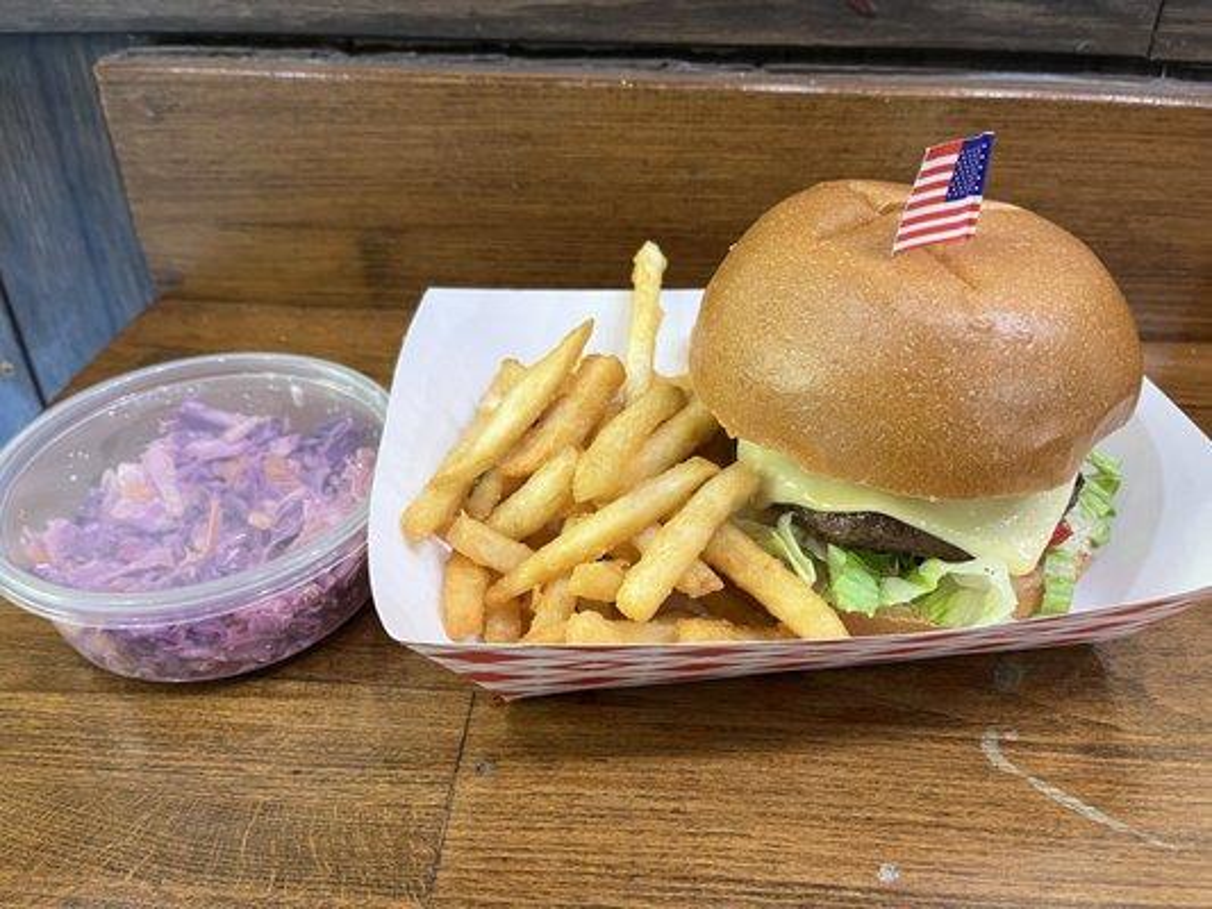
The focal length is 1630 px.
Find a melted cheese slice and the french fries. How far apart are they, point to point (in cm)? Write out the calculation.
Melted cheese slice: at (937, 516), depth ~ 40.4 cm
French fries: at (606, 507), depth ~ 39.8 cm
Offset across the image ~ 8.2 cm
Depth offset = 40.4 - 39.8 = 0.6 cm
Straight-line distance = sqrt(offset across the image**2 + depth offset**2) = sqrt(8.2**2 + 0.6**2) = 8.2 cm
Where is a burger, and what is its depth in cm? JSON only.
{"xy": [919, 403], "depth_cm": 38.2}
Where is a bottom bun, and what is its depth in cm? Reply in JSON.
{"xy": [919, 623], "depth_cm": 41.0}
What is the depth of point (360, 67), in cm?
53.0
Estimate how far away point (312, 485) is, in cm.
44.1
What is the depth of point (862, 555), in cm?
41.0
